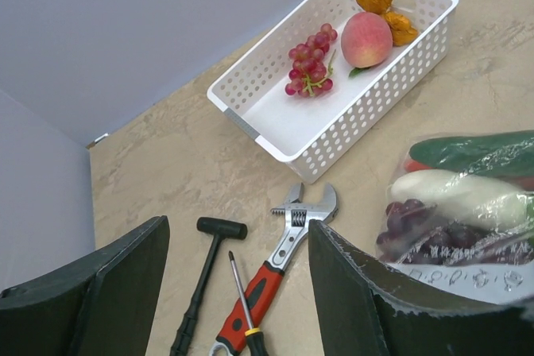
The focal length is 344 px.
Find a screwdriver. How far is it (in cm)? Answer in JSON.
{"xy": [243, 300], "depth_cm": 39.8}
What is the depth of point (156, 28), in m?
0.63
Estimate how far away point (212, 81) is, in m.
0.67
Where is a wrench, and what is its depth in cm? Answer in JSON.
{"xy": [286, 245], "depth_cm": 42.1}
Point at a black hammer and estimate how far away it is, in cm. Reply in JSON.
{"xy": [203, 281], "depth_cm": 44.2}
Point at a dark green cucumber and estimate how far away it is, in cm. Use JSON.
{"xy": [517, 151], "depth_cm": 29.6}
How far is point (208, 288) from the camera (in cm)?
44.8
